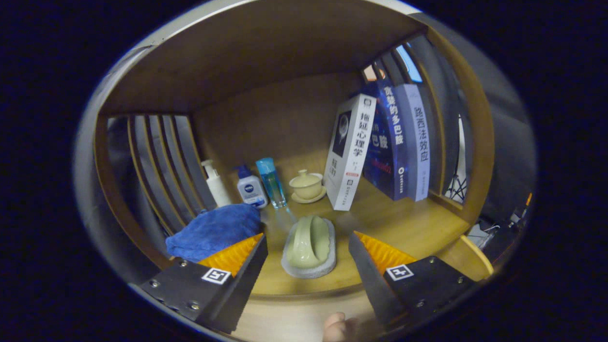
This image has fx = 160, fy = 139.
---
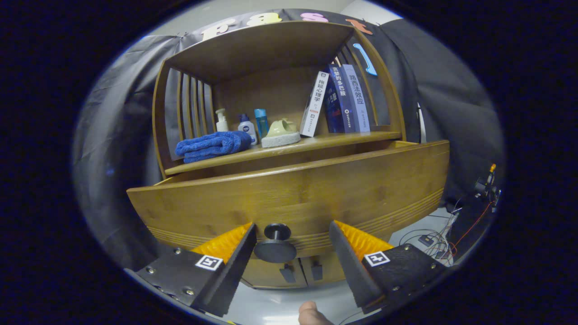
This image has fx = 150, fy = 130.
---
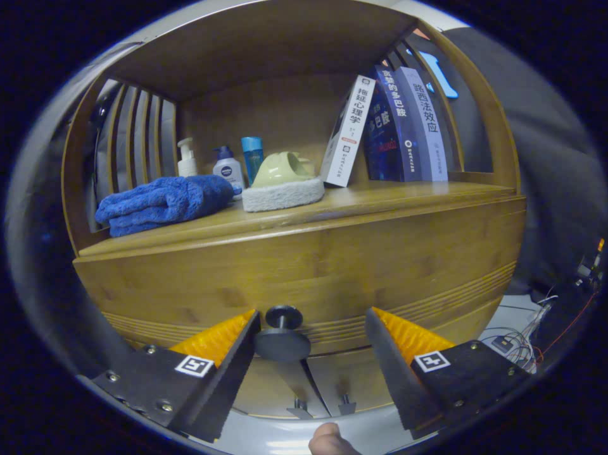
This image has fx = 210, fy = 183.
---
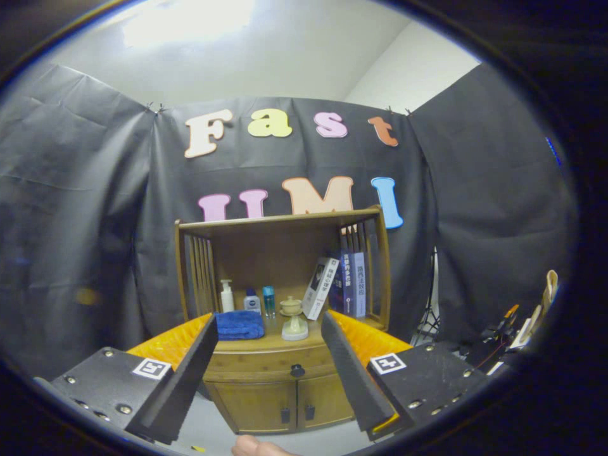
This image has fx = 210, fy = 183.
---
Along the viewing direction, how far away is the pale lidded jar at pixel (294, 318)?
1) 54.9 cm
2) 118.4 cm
1) 54.9 cm
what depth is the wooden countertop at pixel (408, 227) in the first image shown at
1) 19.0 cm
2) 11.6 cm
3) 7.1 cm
1) 19.0 cm
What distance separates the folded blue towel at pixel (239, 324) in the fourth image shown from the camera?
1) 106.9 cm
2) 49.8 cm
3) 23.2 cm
2) 49.8 cm
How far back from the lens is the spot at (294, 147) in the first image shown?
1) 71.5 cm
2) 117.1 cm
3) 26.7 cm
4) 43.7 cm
4) 43.7 cm
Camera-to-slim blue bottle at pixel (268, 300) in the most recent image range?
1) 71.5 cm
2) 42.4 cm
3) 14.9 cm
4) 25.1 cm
1) 71.5 cm
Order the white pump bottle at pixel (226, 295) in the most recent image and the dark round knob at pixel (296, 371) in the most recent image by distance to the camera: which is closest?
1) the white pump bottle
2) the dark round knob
2) the dark round knob
